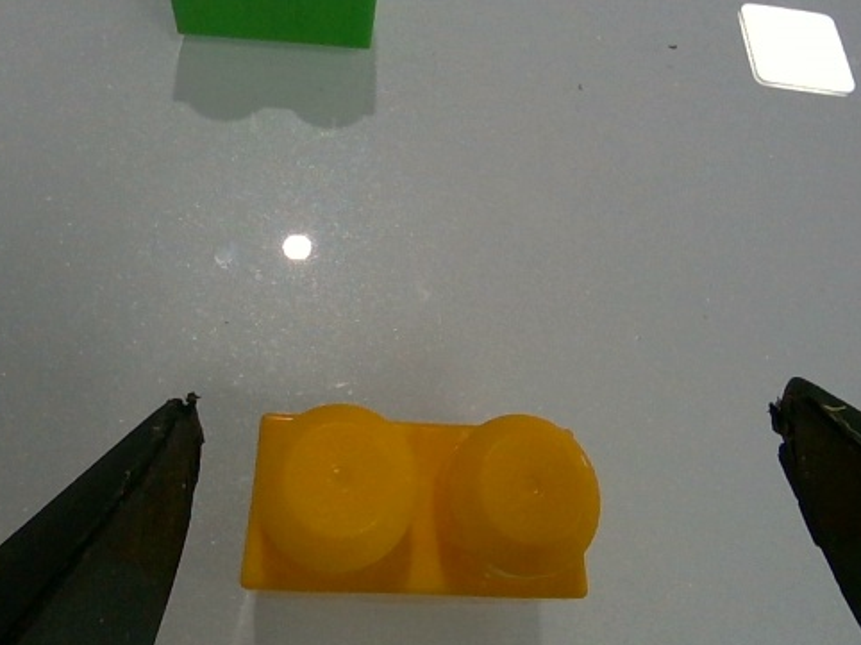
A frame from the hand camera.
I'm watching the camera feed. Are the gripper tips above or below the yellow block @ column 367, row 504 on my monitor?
above
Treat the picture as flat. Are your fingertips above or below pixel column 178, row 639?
above
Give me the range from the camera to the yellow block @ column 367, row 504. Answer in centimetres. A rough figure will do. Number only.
11
